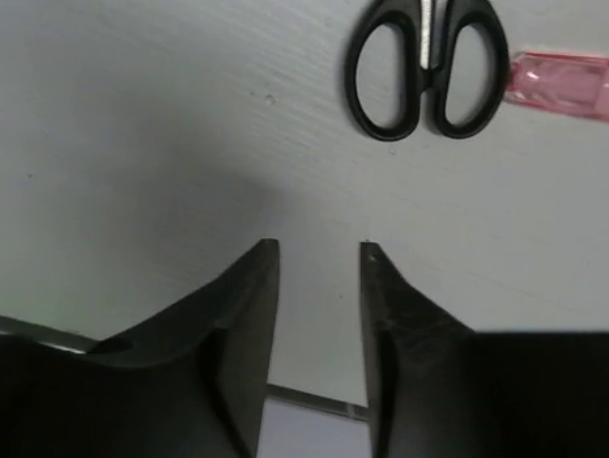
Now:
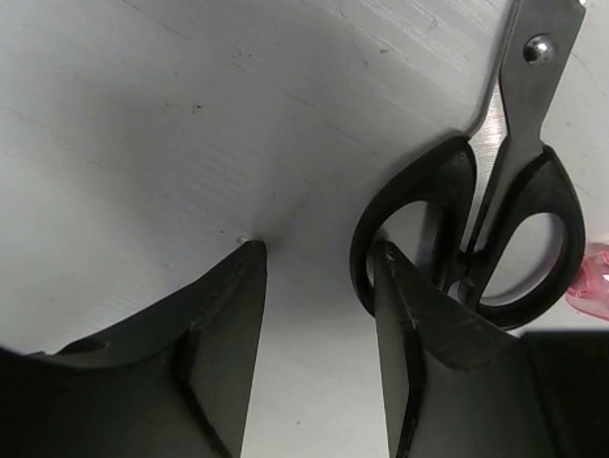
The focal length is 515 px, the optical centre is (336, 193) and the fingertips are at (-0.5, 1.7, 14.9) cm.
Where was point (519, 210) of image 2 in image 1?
[455, 24]
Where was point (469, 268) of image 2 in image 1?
[432, 78]
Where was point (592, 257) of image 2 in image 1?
[518, 60]
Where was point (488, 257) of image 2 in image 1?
[442, 67]
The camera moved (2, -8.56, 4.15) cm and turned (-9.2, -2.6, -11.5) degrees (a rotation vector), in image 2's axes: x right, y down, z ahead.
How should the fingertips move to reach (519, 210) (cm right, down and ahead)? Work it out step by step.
Same point in image 1: (455, 24)
Lens distortion: small
With the camera's turn undone = (455, 24) rotated by (9.2, 2.6, 11.5) degrees = (531, -43)
Parallax in y = -43 − 210 = -253 px
Pixels from centre = -43 − 193 = -236 px
Depth = (focal length × move down − pixels from centre × move ahead) ÷ parallax = (515 × (-8.56) − (-236) × 4.15) ÷ (-253) = (-4408.4 − (-979.4)) ÷ (-253) = -3429 ÷ (-253) = 13.6 cm
Right of the camera = (x − centre x) × depth ÷ focal length = (519 − 336) × 13.6 ÷ 515 = 4.8 cm
Down from the camera = (y − centre y) × depth ÷ focal length = (210 − 193) × 13.6 ÷ 515 = 0.4 cm
From the fingertips = (right, down, depth) − fingertips = (4.8, 0.4, 13.6) − (-0.5, 1.7, 14.9) = (5.3, -1.3, -1.3) cm
Between the fingers? no
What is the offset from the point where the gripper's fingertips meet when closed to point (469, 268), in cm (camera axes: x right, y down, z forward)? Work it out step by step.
Same point in image 1: (432, 78)
Lens distortion: small
With the camera's turn undone = (432, 78) rotated by (9.2, 2.6, 11.5) degrees = (492, 12)
Parallax in y = 12 − 268 = -256 px
Pixels from centre = 12 − 193 = -181 px
Depth = (focal length × move down − pixels from centre × move ahead) ÷ parallax = (515 × (-8.56) − (-181) × 4.15) ÷ (-256) = (-4408.4 − (-751.15)) ÷ (-256) = -3657.25 ÷ (-256) = 14.3 cm
Right of the camera = (x − centre x) × depth ÷ focal length = (469 − 336) × 14.3 ÷ 515 = 3.7 cm
Down from the camera = (y − centre y) × depth ÷ focal length = (268 − 193) × 14.3 ÷ 515 = 2.1 cm
From the fingertips = (right, down, depth) − fingertips = (3.7, 2.1, 14.3) − (-0.5, 1.7, 14.9) = (4.2, 0.4, -0.6) cm
Between the fingers? maybe
